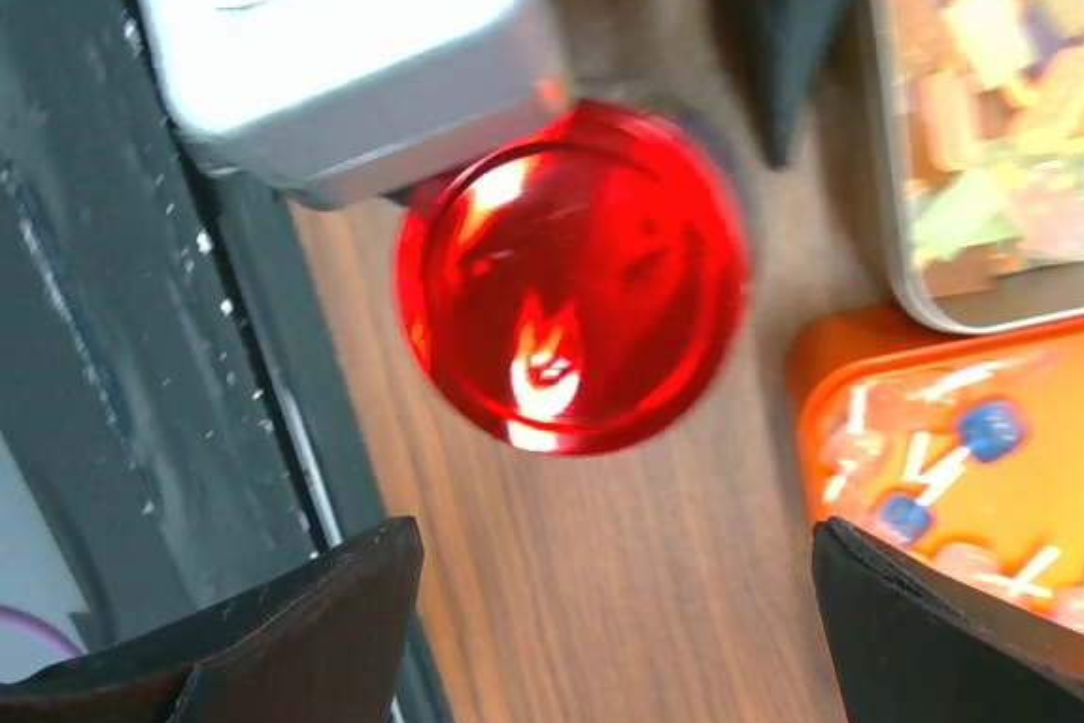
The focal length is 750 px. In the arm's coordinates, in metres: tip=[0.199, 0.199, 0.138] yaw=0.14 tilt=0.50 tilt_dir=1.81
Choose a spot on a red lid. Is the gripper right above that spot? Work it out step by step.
Red lid: pixel (573, 270)
Spot straight below the gripper: (636, 362)
Error right in the image ~ -0.007 m
Error up in the image ~ 0.050 m
Image right, in the arm's axes = (cos(yaw), sin(yaw)) = (cos(0.14), sin(0.14)) = (0.990, 0.140)
Image up, in the arm's axes = (-sin(yaw), cos(yaw)) = (-0.140, 0.990)
Move = error right * image right + error up * image up = -0.007 * (0.990, 0.140) + 0.050 * (-0.140, 0.990) = (-0.014, 0.049) m
New position = tip + move = (0.199, 0.199) + (-0.014, 0.049) = (0.185, 0.248) m
Distance to move = sqrt((-0.014)**2 + 0.049**2) = 0.051 m
Lined up (within 0.02 m)? 0.051 >= 0.02, so no
